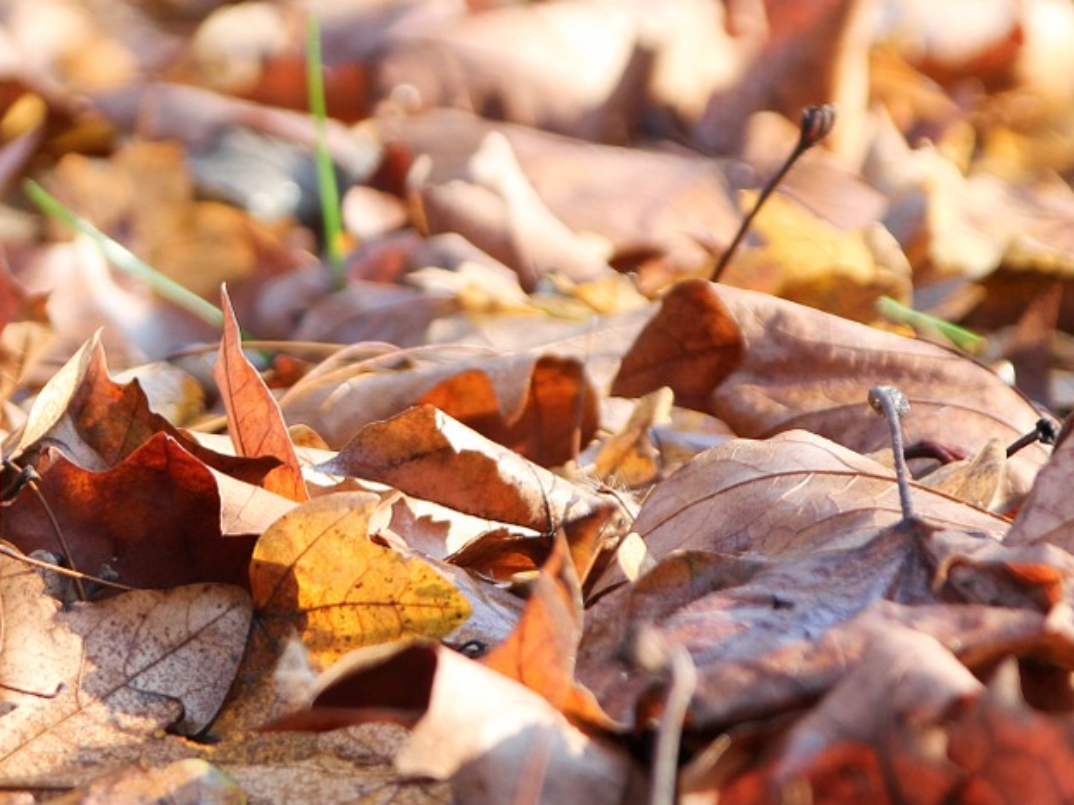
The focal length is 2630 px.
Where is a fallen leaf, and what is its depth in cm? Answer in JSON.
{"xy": [788, 500], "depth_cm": 45.4}
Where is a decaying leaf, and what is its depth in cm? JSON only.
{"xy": [106, 678], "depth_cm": 43.9}
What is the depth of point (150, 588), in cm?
45.2
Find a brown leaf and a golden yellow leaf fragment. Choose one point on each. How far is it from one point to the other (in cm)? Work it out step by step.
Brown leaf: pixel (852, 602), depth ≈ 40.5 cm
Golden yellow leaf fragment: pixel (349, 578), depth ≈ 43.1 cm
Gap in the image plane ≈ 7.6 cm
Depth gap = 43.1 − 40.5 = 2.6 cm
Distance = √(gap in the image plane² + depth gap²) = √(7.6² + 2.6²) = 8.0 cm
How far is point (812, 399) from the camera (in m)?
0.518
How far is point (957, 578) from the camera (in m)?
0.403
